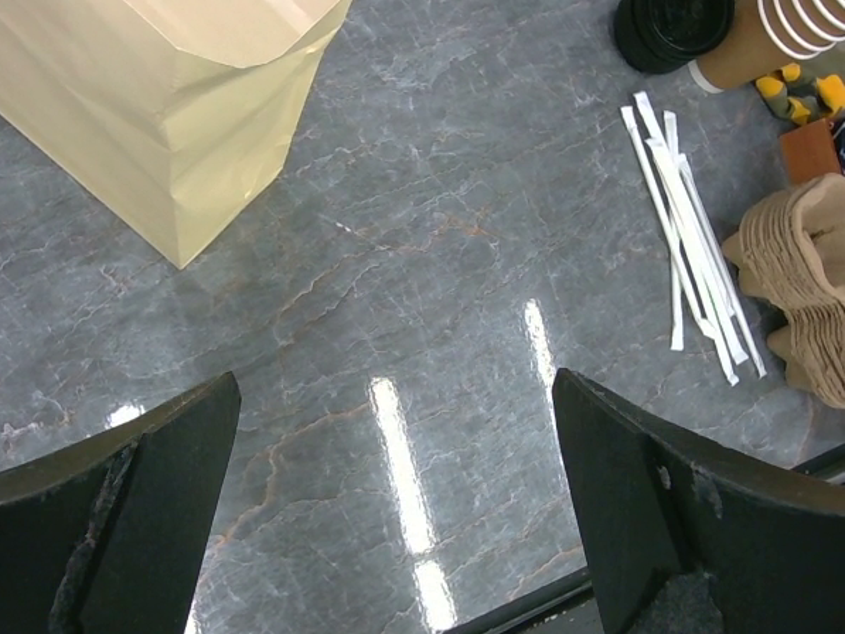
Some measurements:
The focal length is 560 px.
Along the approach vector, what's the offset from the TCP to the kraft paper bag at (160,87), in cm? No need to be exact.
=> 6 cm
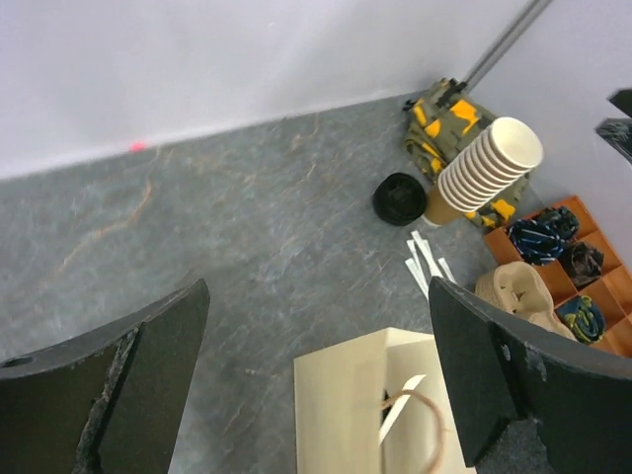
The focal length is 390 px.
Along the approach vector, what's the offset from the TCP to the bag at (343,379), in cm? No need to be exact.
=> 6 cm
